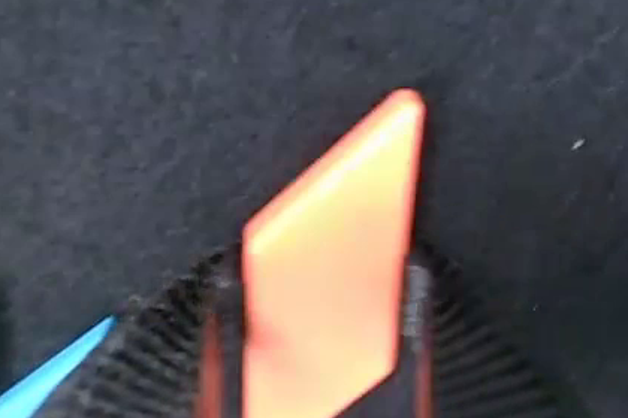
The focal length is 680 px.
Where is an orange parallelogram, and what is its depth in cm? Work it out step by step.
Position in the image: (329, 242)
Opposite edges: (243, 273), (401, 292)
Apparent span = sqrt((401 - 243)**2 + (292 - 273)**2) = 159 px
Actual span ~ 2.8 cm
Depth = focal length * actual span / apparent span = 680 * 2.8 / 159 = 12.0 cm
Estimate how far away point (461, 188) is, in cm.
12.0
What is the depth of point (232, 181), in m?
0.119
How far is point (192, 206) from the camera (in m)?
0.120
